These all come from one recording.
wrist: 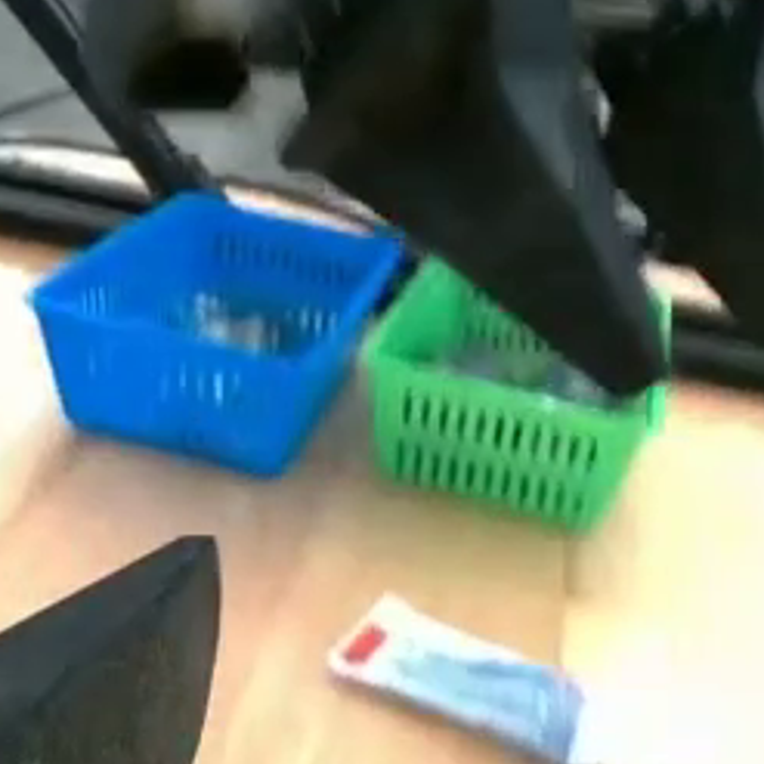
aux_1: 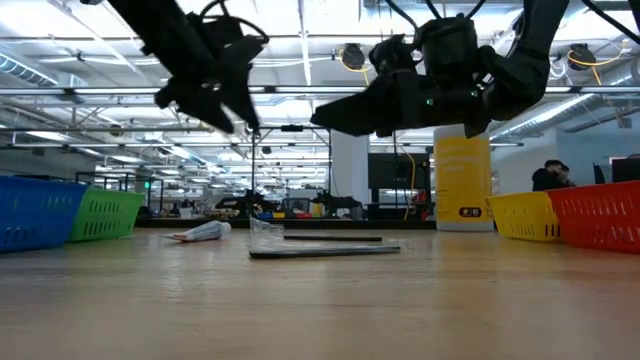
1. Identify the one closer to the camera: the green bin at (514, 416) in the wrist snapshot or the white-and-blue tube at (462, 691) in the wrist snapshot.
the white-and-blue tube
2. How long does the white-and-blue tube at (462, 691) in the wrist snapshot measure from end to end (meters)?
around 0.101 m
